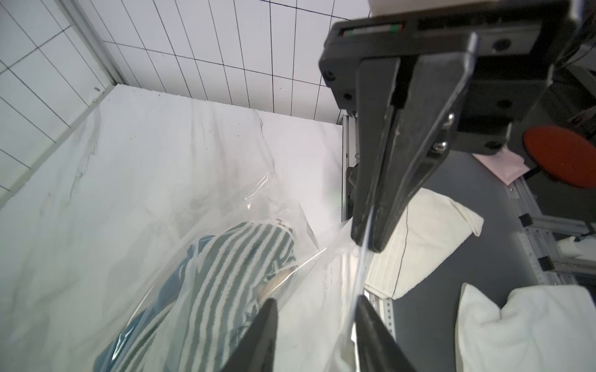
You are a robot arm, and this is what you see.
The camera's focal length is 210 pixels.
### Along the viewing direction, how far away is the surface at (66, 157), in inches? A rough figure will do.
I'd say 19 in.

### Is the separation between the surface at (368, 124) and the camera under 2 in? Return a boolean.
false

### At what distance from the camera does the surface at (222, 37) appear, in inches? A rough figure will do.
The depth is 21 in.

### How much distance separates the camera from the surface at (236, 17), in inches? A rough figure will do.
19 in or so.

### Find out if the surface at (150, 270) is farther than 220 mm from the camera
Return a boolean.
true

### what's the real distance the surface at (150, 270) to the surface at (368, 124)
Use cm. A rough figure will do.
Around 48 cm, point to point.

